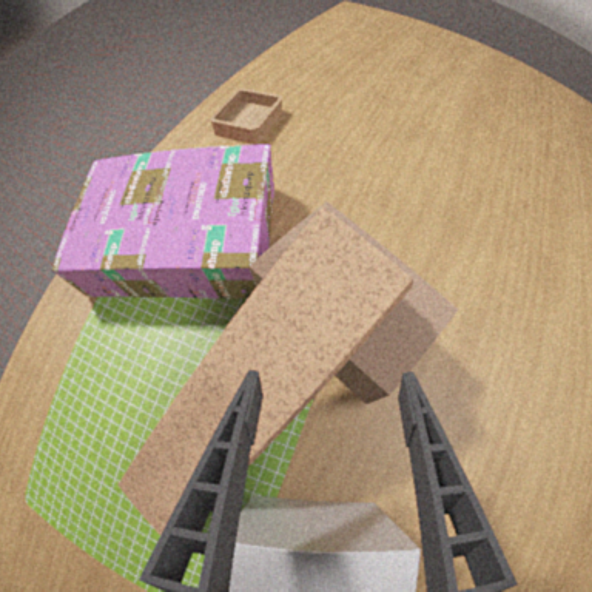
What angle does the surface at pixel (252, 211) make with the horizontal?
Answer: 1 deg
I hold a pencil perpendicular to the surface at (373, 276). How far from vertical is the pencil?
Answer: 26 deg
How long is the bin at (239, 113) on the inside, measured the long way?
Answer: 3 in
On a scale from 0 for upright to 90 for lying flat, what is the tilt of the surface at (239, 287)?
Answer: 0 deg
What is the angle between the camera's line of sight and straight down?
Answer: 22 deg
